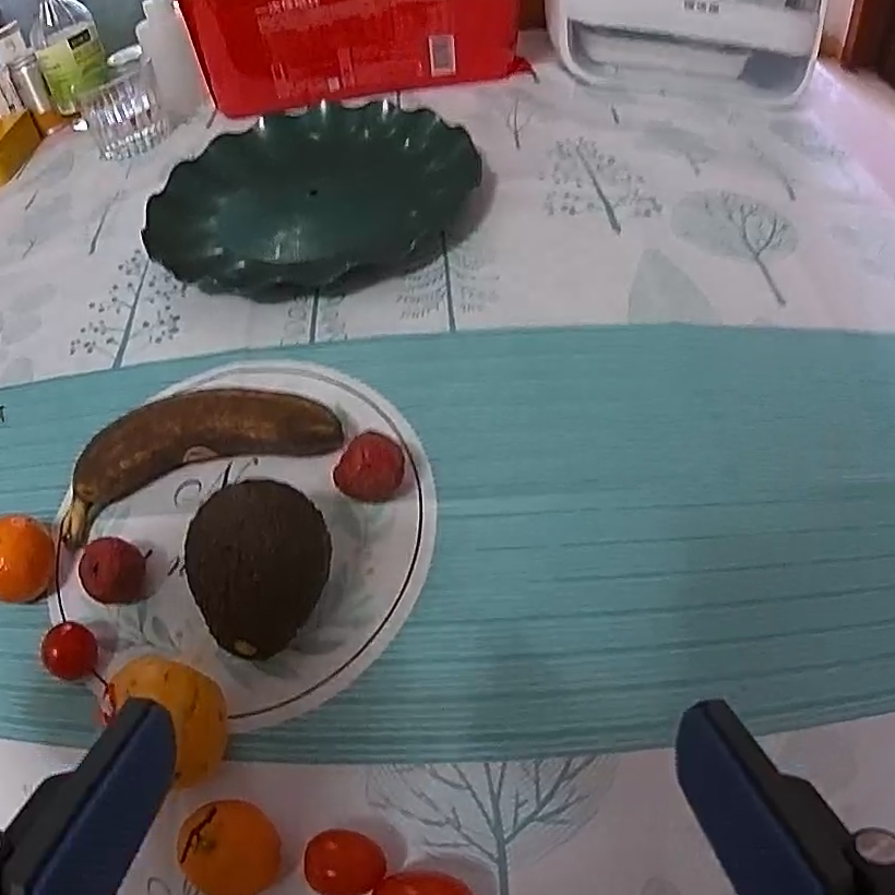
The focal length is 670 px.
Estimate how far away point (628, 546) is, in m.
0.290
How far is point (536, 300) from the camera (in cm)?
37.1
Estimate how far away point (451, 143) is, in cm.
43.2
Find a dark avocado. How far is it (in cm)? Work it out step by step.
Position in the image: (257, 558)
Endpoints: (216, 639), (292, 486)
Apparent span = sqrt((292 - 216)^2 + (639 - 486)^2) = 171 px
Real span: about 6.8 cm
Distance = focal length * real span / apparent span = 670 * 6.8 / 171 = 26.6 cm
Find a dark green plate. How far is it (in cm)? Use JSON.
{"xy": [329, 193], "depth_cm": 43.3}
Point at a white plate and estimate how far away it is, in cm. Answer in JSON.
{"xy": [383, 543], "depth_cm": 30.2}
